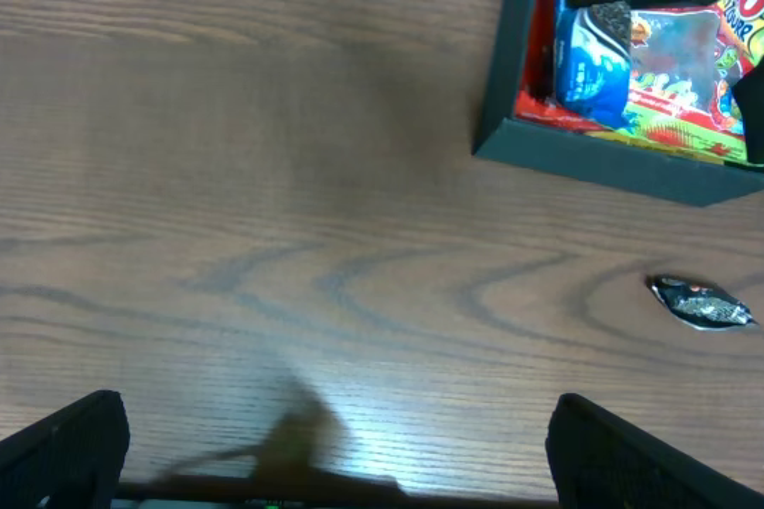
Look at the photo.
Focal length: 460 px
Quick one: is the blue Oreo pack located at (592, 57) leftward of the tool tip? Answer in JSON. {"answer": false}
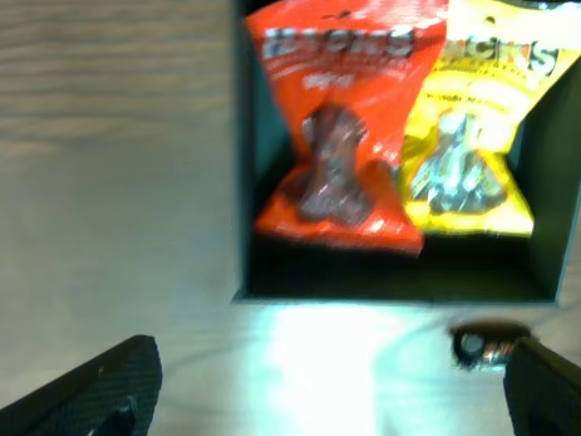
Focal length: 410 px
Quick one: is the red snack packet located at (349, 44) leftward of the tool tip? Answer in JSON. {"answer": false}
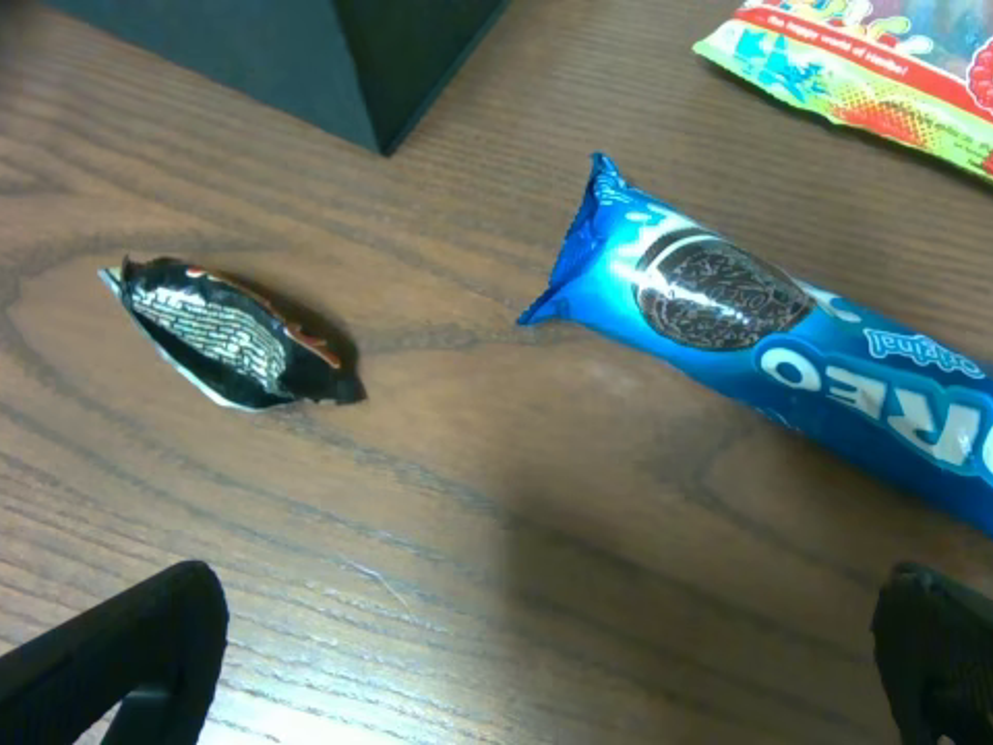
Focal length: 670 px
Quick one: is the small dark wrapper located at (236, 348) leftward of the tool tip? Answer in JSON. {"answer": true}
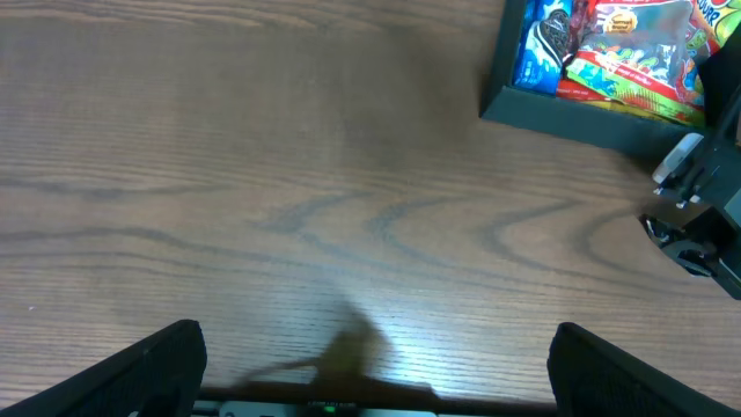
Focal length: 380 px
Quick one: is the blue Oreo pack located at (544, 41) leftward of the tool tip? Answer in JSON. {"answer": false}
